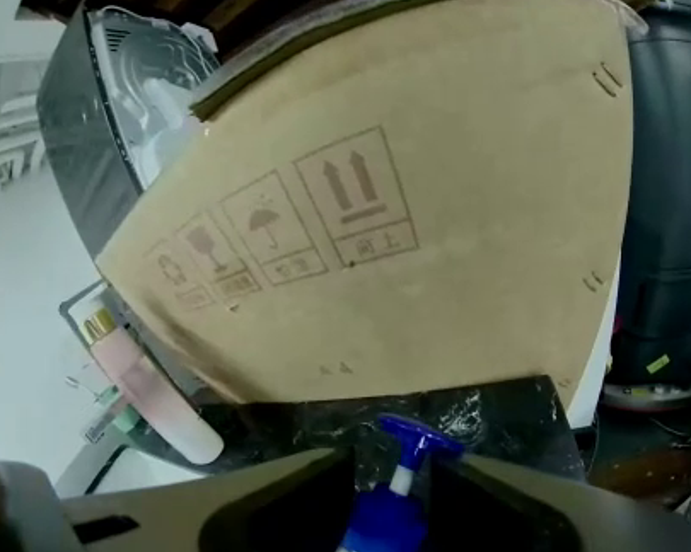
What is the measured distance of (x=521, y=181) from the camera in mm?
115

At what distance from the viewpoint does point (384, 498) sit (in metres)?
0.08

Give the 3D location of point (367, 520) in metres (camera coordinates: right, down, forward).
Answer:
(0.005, 0.093, 0.072)

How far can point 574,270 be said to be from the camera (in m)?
0.13

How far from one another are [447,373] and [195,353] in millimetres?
301

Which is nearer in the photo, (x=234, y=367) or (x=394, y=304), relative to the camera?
(x=394, y=304)

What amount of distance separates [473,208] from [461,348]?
11.5 cm

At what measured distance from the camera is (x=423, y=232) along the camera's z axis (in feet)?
0.47

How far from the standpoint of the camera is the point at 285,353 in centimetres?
24.5

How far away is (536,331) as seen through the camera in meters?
0.16

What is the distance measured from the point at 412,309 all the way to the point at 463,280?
42 millimetres

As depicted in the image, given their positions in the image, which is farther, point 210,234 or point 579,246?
point 210,234

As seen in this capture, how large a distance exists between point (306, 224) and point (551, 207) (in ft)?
0.47

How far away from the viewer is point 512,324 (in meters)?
0.16

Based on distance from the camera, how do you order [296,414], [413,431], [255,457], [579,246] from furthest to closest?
1. [296,414]
2. [255,457]
3. [579,246]
4. [413,431]

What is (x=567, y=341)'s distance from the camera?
15.9 centimetres

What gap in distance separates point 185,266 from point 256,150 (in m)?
0.13

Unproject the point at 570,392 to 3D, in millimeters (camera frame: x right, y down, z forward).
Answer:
(242, 120, 194)

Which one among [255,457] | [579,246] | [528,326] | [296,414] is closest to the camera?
[579,246]

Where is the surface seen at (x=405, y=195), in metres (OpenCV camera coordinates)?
(0.031, -0.044, 0.136)

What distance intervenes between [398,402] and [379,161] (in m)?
0.21

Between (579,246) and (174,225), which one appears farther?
(174,225)

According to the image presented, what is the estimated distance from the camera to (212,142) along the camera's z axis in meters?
0.14
